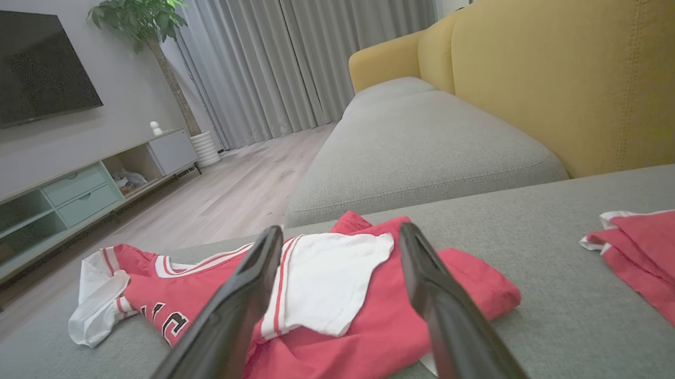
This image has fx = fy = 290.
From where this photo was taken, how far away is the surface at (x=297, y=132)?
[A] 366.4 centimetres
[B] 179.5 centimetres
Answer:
[A]
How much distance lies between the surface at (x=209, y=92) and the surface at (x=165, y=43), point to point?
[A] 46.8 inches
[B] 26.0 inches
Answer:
[B]
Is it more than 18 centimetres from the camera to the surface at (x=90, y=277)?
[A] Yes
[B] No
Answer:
[A]
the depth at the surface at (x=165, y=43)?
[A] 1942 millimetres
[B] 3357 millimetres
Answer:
[B]
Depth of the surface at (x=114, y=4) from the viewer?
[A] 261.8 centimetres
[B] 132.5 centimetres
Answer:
[A]
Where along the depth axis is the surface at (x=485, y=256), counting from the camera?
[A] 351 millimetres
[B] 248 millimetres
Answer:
[B]
